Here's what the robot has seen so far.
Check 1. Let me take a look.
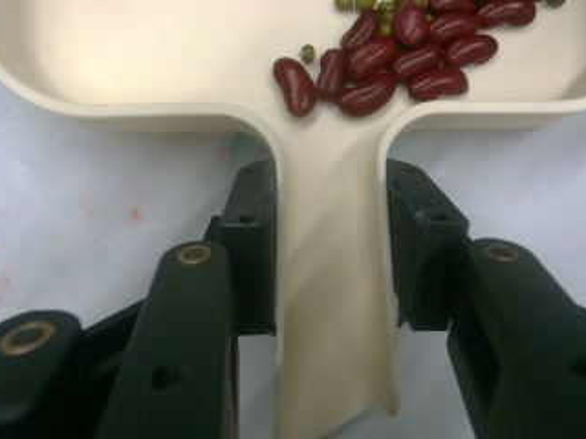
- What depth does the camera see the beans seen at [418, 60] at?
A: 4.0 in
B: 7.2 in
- A
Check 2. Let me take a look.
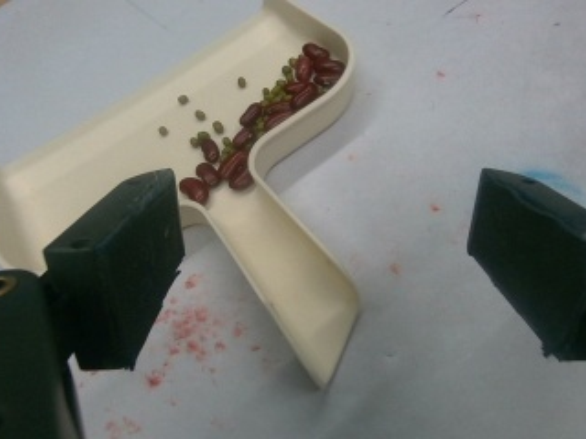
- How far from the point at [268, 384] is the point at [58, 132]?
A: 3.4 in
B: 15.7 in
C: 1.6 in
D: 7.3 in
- D
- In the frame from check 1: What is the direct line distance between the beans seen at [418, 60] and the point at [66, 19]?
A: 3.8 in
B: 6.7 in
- A
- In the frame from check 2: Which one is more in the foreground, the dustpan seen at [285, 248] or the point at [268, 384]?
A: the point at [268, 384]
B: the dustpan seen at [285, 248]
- A
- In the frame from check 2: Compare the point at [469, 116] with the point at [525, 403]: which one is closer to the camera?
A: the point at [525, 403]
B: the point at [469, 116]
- A
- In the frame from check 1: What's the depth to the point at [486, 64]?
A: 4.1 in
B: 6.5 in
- A
